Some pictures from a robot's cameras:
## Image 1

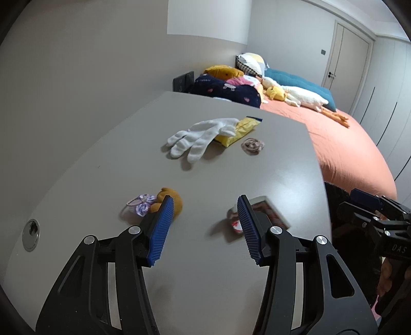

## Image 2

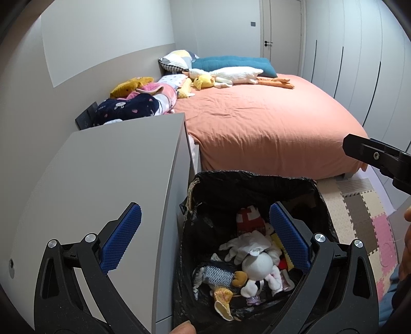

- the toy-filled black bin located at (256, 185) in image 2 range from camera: 364 mm
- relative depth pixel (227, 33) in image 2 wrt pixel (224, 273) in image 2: 1739 mm
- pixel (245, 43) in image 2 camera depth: 2201 mm
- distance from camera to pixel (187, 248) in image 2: 286 mm
